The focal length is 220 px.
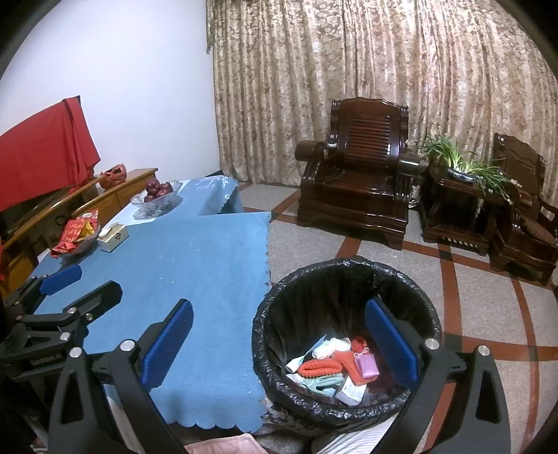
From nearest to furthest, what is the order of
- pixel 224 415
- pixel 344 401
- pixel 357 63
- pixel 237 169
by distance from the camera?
1. pixel 224 415
2. pixel 344 401
3. pixel 357 63
4. pixel 237 169

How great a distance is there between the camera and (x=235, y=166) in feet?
8.664

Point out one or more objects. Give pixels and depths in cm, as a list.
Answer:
- blue-clothed table (195, 265): 53.6 cm
- black-lined trash bin (279, 314): 40.1 cm
- wooden sideboard (115, 195): 123.5 cm

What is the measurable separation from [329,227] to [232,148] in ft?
5.691

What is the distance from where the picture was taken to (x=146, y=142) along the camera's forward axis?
1687 mm

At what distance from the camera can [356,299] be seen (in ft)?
1.523

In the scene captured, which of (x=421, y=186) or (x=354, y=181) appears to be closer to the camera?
(x=354, y=181)

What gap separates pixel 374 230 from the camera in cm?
132.9

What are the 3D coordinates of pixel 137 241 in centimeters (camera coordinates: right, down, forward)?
(-51.6, 1.2, 66.3)

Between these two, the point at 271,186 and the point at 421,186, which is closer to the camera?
the point at 421,186

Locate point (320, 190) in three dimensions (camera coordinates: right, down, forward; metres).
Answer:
(0.282, -0.329, 1.425)

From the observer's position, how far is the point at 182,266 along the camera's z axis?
534 millimetres

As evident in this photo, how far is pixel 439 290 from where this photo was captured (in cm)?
94.7

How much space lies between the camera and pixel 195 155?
7.623 feet

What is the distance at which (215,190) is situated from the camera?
1.070 meters

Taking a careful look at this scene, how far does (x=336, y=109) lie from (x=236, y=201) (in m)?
1.226

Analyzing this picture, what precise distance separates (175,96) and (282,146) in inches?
54.33

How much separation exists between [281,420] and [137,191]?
174.0 centimetres
